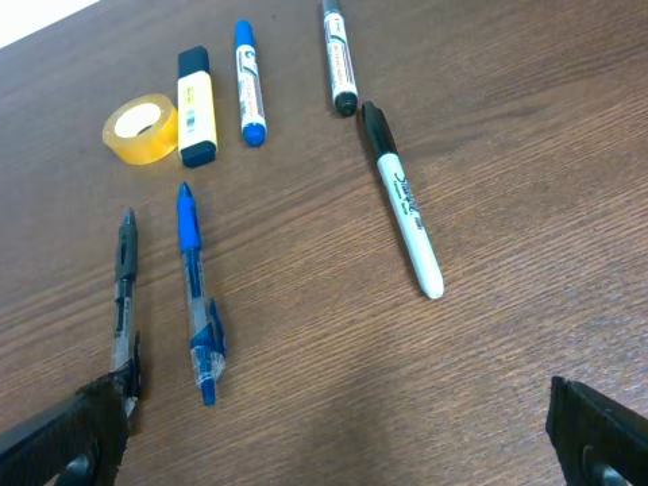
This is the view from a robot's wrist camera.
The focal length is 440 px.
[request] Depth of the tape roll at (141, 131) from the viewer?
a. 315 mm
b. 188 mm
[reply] a
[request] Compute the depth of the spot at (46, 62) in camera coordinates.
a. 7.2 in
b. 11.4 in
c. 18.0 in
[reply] c
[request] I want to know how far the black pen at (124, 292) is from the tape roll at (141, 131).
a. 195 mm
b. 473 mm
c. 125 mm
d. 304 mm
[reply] c
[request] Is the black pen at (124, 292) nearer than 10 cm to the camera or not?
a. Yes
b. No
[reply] b
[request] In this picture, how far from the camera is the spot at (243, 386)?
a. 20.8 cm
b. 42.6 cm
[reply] a
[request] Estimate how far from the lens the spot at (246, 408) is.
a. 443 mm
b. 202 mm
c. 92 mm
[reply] b
